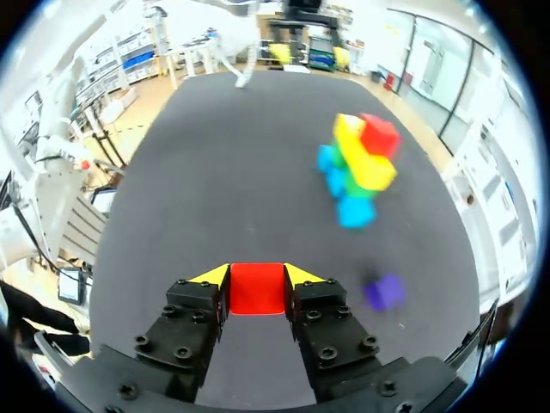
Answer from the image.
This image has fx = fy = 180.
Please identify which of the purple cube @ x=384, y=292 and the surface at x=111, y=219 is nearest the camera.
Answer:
The purple cube @ x=384, y=292 is nearer.
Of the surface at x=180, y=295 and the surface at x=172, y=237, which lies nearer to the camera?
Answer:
It's the surface at x=180, y=295.
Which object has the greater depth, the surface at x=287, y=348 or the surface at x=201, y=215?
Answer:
The more distant is the surface at x=201, y=215.
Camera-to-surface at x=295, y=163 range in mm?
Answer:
Close to 264 mm.
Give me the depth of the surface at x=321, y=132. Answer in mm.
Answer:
I'd say 315 mm.
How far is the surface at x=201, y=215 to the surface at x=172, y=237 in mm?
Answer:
Best guess: 46 mm.
